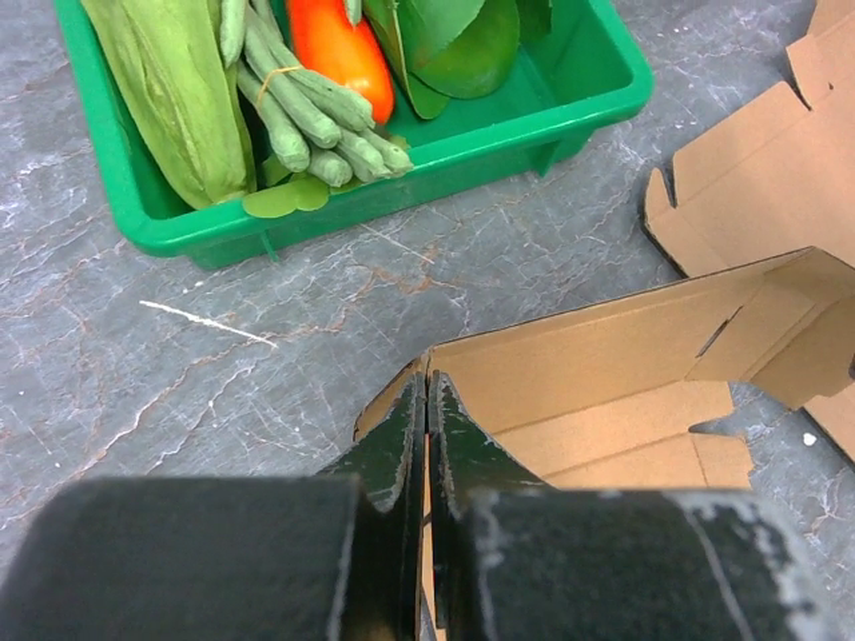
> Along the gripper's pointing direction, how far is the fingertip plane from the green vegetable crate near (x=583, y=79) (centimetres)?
19.7 cm.
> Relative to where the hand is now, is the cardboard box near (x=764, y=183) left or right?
Right.
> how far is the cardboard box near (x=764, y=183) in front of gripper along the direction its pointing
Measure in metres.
0.181 m.
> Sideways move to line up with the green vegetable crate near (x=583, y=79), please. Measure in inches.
3.2 in right.
